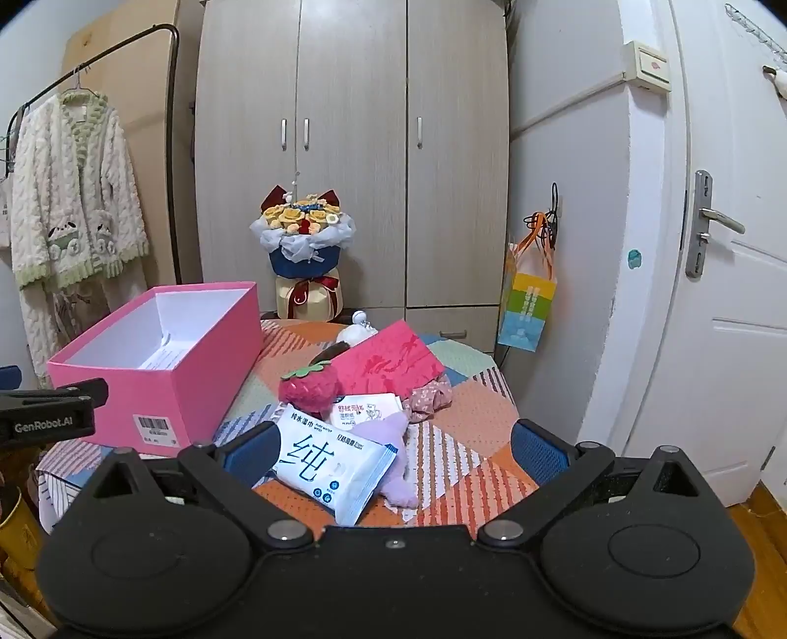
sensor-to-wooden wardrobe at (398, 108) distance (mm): 982
